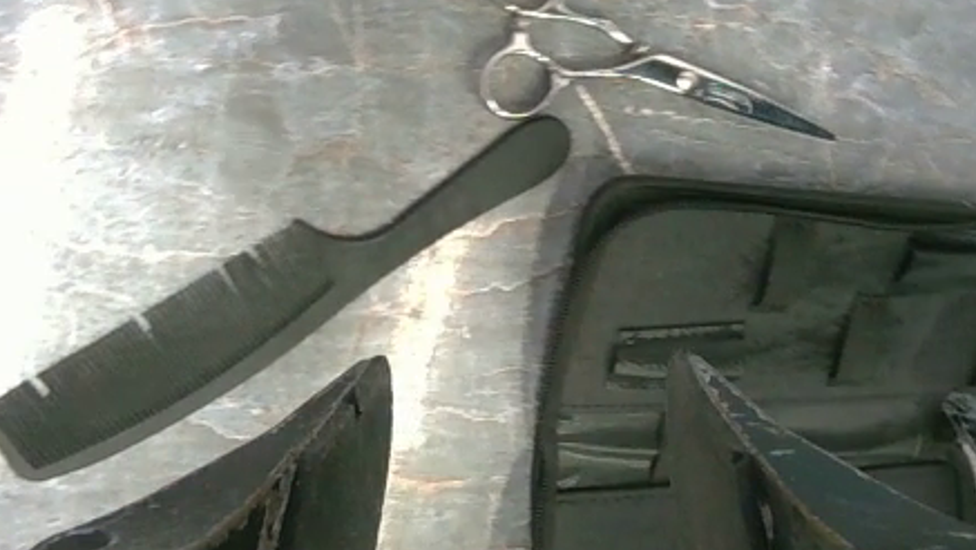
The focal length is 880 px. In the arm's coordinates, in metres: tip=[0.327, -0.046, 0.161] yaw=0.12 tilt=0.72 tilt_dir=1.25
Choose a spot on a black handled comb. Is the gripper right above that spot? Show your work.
Black handled comb: at (199, 343)
Where the gripper would land: (372, 223)
Gap right in the image ≈ -0.057 m
Gap up in the image ≈ -0.034 m
Image right, in the arm's axes = (cos(yaw), sin(yaw)) = (cos(0.12), sin(0.12)) = (0.993, 0.120)
Image up, in the arm's axes = (-sin(yaw), cos(yaw)) = (-0.120, 0.993)
Move = gap right × image right + gap up × image up = -0.057 × (0.993, 0.120) + (-0.034) × (-0.120, 0.993) = (-0.053, -0.041) m
Goal = tip + move = (0.327, -0.046) + (-0.053, -0.041) = (0.274, -0.087) m
Distance to move = √((-0.053)² + (-0.041)²) = 0.067 m
Lined up (within 0.02 m)? 0.067 ≥ 0.02, so no
